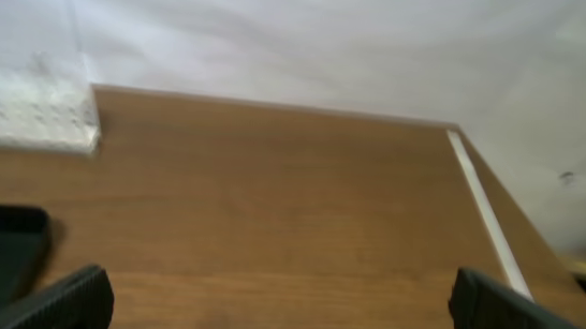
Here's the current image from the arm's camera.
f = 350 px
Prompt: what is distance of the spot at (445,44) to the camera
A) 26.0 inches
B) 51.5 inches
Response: A)

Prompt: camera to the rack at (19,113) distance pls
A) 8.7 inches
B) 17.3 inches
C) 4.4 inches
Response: B)

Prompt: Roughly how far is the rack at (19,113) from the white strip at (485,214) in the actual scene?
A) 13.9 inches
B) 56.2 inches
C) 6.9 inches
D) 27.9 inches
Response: D)

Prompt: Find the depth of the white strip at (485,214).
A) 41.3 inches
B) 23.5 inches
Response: B)

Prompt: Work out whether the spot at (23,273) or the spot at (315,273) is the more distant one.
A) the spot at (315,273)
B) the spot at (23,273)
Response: A)

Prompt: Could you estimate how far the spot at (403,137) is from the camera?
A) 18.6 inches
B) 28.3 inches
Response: B)

